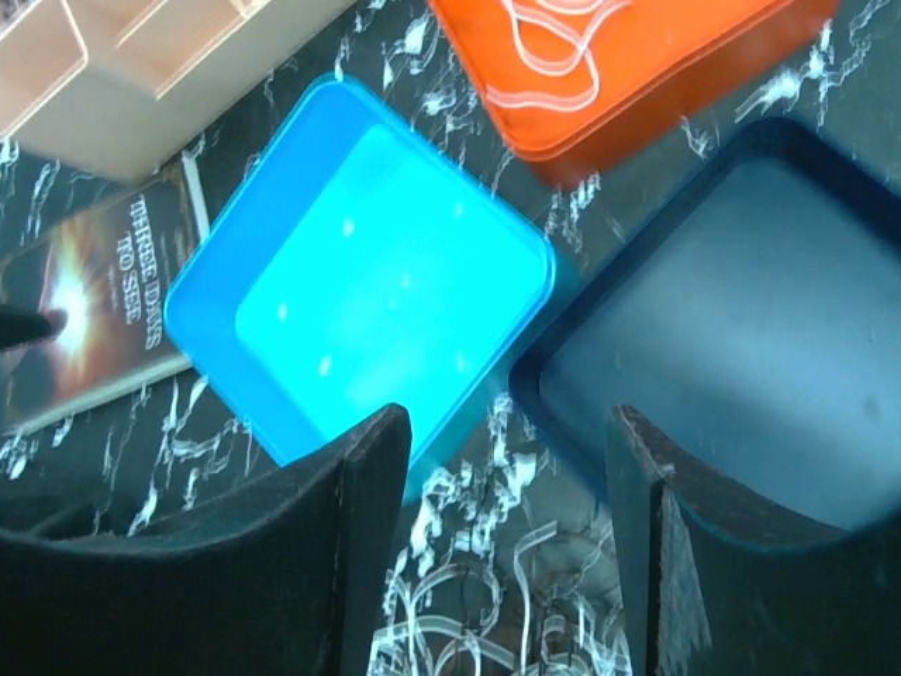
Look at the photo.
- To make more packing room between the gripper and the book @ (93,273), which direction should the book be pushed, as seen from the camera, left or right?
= left
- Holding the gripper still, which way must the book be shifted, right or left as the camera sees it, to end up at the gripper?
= right
